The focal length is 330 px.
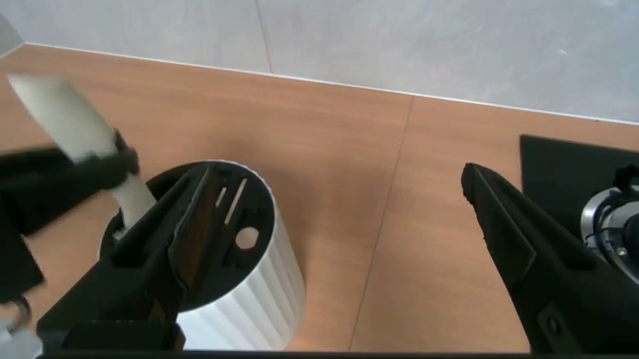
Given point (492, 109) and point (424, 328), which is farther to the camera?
point (492, 109)

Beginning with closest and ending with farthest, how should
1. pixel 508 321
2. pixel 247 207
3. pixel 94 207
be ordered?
1. pixel 247 207
2. pixel 508 321
3. pixel 94 207

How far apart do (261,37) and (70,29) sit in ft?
1.933

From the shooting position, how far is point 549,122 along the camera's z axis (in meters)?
0.589

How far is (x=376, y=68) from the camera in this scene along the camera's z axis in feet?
2.217

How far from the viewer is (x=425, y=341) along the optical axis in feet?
1.313

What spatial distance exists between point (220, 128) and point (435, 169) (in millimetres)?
442

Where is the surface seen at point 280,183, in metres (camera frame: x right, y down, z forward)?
(-0.067, 0.013, 0.582)

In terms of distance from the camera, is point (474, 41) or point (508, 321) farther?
point (474, 41)

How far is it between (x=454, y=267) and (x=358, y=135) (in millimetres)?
292

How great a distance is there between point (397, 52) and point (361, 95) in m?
0.111

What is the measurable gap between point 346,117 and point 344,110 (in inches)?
0.85

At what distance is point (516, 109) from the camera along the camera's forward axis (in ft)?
2.049

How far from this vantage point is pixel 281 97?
0.715m

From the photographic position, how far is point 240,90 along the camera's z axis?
74.8cm

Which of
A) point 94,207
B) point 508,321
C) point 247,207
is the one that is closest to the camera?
point 247,207

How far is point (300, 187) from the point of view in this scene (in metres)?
0.572

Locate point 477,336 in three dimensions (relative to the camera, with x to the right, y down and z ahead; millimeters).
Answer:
(199, 199, 398)

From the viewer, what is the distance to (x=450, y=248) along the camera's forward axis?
476 mm

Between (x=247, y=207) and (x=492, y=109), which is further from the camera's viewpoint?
(x=492, y=109)

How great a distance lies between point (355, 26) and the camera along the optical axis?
617mm

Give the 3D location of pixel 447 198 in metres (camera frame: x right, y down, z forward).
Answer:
(0.211, 0.036, 0.525)

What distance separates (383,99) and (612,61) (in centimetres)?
37.4
